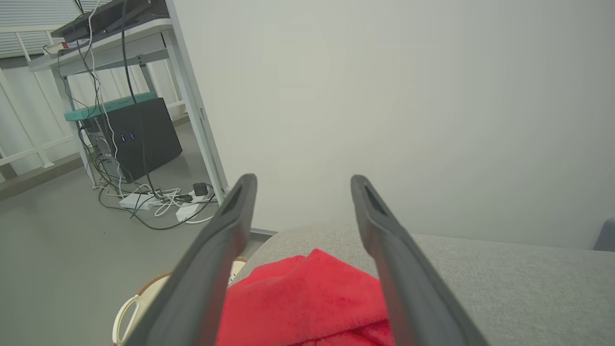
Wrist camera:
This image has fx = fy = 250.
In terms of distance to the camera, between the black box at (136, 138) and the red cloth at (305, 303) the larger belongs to the black box.
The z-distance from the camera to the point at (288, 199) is 75.4 centimetres.
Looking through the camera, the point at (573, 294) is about 22.6 centimetres away.
